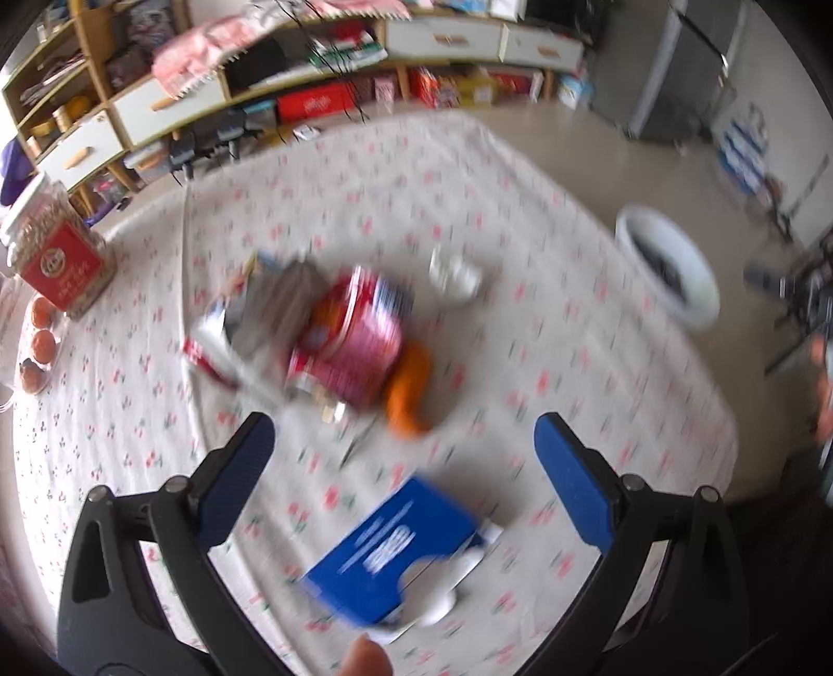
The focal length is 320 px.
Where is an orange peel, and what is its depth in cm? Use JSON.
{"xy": [412, 390], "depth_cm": 17.8}
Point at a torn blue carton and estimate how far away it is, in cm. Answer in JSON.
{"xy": [391, 551], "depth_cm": 13.8}
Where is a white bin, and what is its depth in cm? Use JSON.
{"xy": [672, 271], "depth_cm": 35.2}
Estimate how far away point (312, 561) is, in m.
0.15
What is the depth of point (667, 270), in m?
0.33
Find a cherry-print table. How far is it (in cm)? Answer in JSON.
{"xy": [547, 219], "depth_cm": 28.4}
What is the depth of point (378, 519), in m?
0.15
